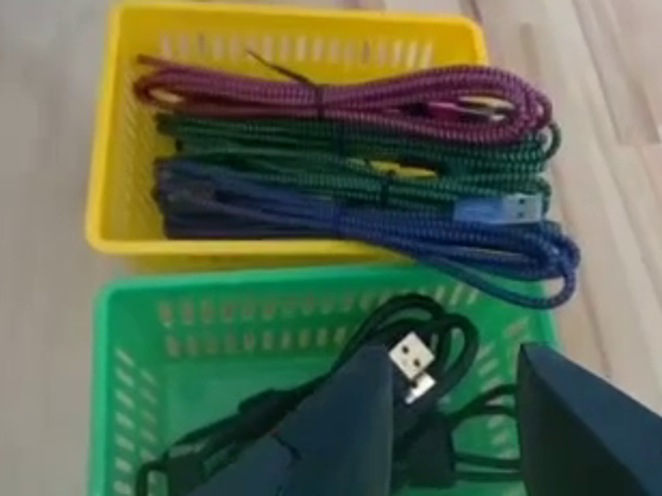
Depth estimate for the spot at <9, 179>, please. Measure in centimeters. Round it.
The spot at <9, 179> sits about 31cm away.

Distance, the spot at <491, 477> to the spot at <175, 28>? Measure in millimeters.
approx 212mm

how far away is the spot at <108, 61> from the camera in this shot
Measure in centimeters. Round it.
I'd say 27cm.

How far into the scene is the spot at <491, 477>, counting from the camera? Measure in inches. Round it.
About 9in.

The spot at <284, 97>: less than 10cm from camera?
No.

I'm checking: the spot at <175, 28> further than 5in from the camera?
Yes.

